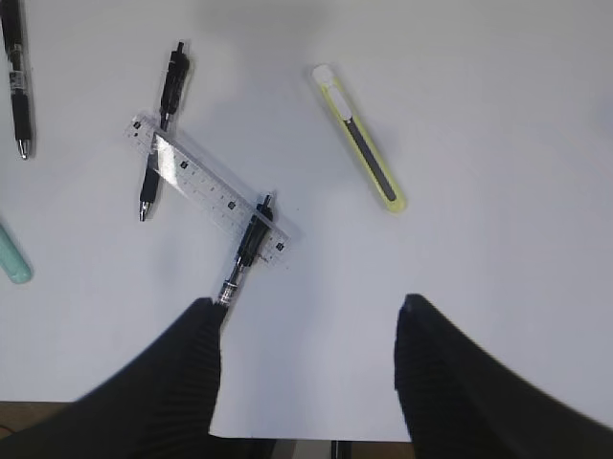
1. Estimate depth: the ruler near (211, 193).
Around 36.7 cm
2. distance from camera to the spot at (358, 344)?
Around 36.1 cm
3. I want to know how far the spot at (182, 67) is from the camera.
Around 37.6 cm
